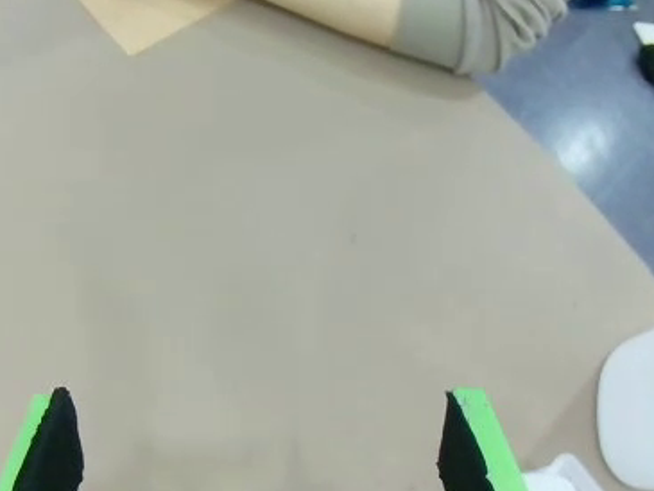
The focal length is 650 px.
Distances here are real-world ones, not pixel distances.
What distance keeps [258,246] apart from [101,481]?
207mm

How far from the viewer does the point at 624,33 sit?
2025mm

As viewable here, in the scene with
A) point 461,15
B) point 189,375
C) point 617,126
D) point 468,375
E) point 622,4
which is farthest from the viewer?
point 622,4

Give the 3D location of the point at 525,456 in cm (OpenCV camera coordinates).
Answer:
(15.6, 16.3, 47.4)

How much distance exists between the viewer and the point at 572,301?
53.2 centimetres

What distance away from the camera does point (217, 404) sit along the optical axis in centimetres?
44.2

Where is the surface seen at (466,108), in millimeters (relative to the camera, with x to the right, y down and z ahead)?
(130, -125, 583)

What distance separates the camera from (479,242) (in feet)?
1.752

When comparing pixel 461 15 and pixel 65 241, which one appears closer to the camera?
pixel 65 241

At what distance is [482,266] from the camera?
526 mm

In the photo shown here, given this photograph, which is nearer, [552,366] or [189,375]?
[189,375]

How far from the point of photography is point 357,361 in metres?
0.475

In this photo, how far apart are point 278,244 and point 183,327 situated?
9.6 cm

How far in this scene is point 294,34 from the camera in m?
0.573

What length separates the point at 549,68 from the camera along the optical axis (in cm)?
186.5

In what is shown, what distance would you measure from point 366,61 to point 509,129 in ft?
0.481

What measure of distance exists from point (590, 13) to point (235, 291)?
199.9 cm

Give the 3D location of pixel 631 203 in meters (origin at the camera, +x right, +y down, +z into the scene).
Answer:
(0.886, -0.115, 1.756)

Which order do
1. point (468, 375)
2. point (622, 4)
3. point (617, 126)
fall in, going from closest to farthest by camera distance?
1. point (468, 375)
2. point (617, 126)
3. point (622, 4)

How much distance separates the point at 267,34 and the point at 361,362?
0.301 m

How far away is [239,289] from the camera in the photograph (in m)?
0.476

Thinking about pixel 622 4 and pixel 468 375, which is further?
pixel 622 4

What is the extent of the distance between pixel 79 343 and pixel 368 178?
261 millimetres
